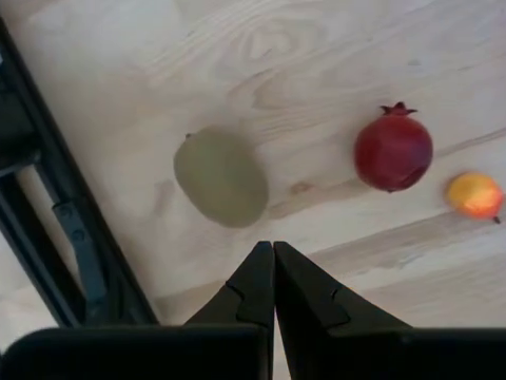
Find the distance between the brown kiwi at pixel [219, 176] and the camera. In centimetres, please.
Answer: 20.4 centimetres.
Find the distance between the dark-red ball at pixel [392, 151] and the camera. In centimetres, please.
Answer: 19.3 centimetres.
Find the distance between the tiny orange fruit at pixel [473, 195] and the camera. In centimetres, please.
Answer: 22.1 centimetres.
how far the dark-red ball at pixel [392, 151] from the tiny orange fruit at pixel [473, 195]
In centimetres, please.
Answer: 7.6 centimetres.
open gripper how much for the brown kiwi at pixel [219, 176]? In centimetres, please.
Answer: 5.0 centimetres.
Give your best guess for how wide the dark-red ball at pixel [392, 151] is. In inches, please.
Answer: 1.7 inches.
